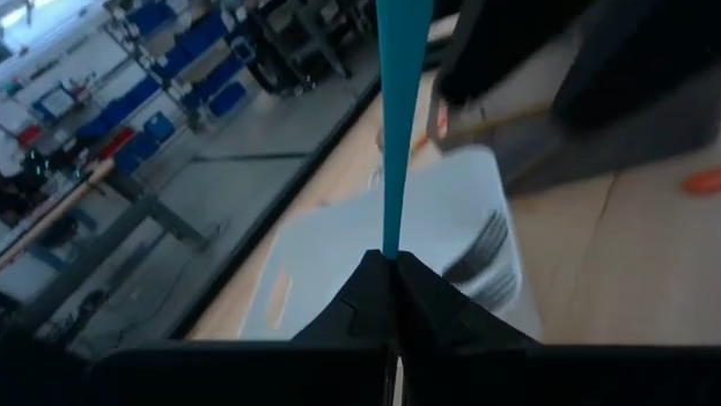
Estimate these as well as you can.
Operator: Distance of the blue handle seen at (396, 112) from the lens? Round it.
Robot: about 3 in
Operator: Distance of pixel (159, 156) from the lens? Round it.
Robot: about 172 in
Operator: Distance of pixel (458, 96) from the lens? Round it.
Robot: about 4 in
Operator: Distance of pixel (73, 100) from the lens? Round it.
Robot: about 149 in
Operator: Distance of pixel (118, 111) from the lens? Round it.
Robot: about 163 in
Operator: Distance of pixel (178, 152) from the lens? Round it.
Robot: about 178 in
